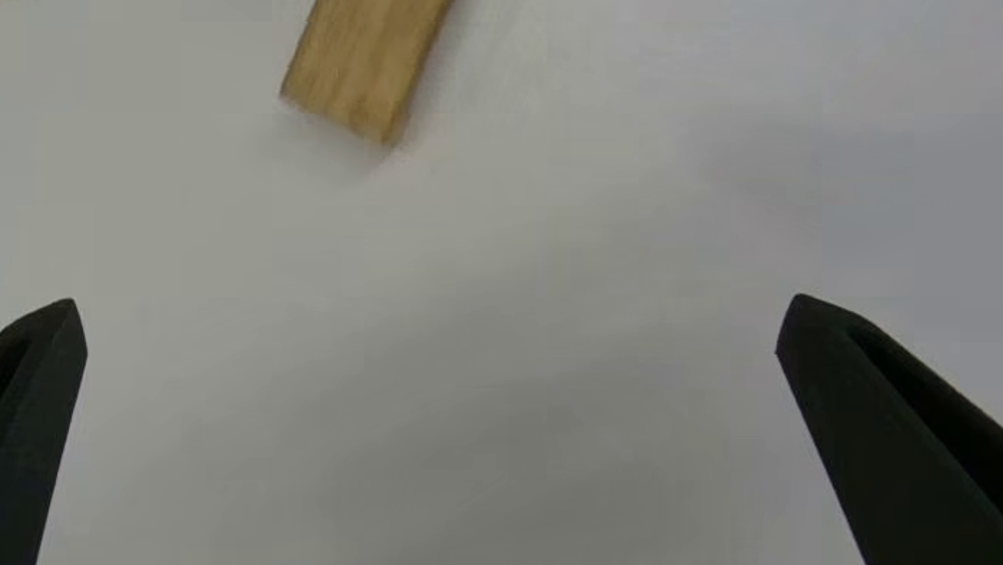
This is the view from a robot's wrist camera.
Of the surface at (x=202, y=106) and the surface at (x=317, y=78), the surface at (x=317, y=78) is higher.
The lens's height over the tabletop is 0.257 m.
